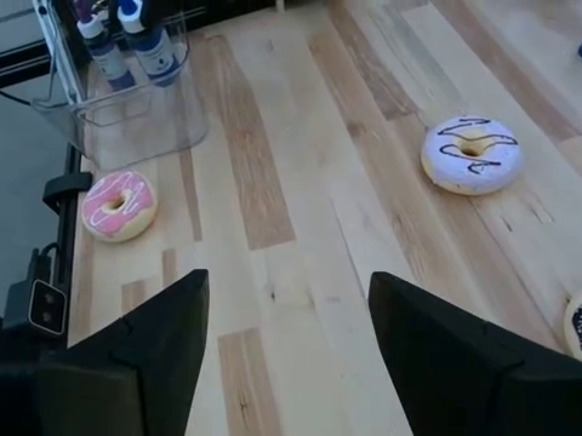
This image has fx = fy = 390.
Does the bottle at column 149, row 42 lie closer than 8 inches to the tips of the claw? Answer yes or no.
no
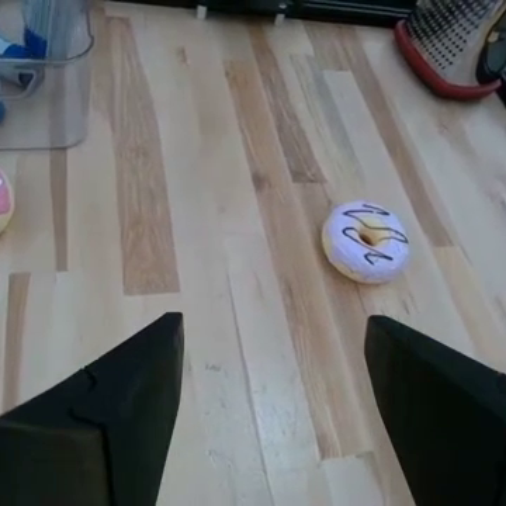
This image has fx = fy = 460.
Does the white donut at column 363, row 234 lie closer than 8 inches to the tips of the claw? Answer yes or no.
no
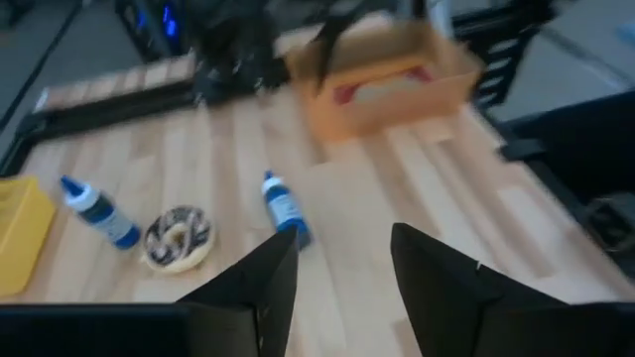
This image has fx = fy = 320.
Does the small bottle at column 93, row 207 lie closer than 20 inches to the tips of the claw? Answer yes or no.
yes
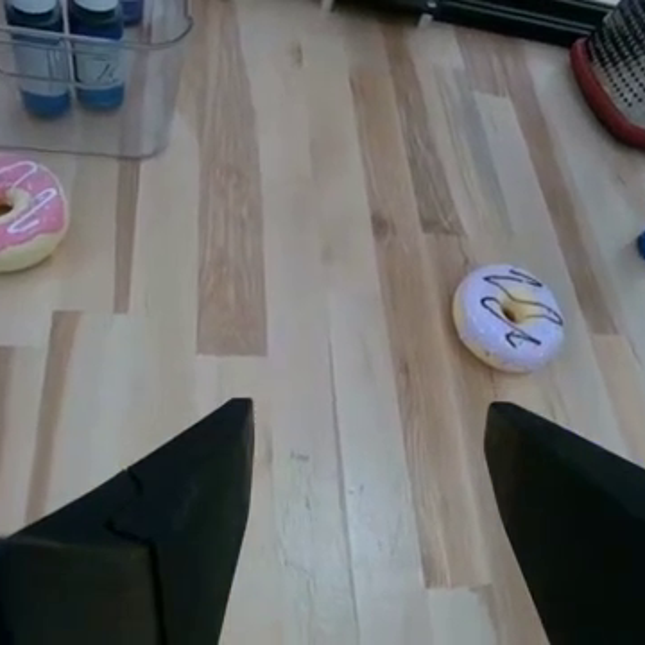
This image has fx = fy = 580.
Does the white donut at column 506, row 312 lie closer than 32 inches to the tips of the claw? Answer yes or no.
yes
